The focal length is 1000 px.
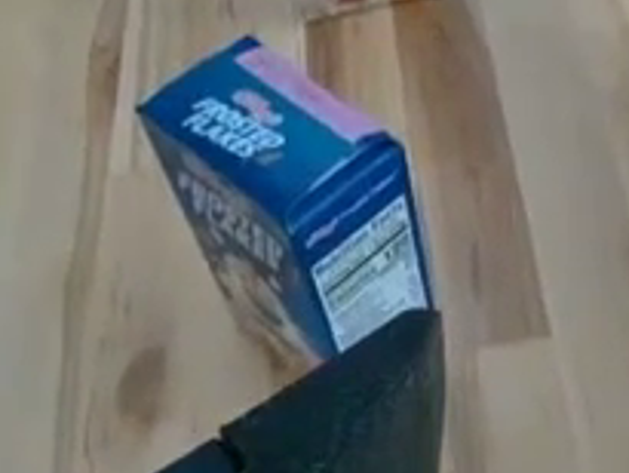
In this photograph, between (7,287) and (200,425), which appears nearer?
(200,425)

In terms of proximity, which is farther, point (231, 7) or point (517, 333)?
point (231, 7)

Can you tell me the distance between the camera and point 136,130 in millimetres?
486

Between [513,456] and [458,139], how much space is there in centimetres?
15.3

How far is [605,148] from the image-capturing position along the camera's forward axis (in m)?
0.42

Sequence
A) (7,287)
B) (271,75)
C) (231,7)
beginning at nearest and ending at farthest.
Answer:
(271,75), (7,287), (231,7)

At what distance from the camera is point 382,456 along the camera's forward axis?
8.4 centimetres

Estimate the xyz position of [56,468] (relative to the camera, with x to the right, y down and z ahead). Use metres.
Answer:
(-0.086, 0.081, 0.390)

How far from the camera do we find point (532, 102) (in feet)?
1.47

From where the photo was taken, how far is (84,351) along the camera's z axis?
418 mm

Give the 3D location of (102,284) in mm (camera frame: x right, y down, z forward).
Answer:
(-81, 18, 435)

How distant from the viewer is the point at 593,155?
1.391ft

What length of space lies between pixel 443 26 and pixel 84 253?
0.19 metres

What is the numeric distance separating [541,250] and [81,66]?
24.9 centimetres

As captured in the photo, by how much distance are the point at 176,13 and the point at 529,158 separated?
0.20 meters

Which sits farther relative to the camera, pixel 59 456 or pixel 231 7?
pixel 231 7

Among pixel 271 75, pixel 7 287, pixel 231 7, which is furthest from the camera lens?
pixel 231 7

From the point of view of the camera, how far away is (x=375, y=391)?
85 mm

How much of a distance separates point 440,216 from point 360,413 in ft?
1.13

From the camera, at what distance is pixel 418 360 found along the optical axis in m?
0.09

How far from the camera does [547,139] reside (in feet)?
1.42

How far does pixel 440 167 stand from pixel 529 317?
87 mm

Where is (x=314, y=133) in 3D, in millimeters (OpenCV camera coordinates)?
(1, -29, 290)
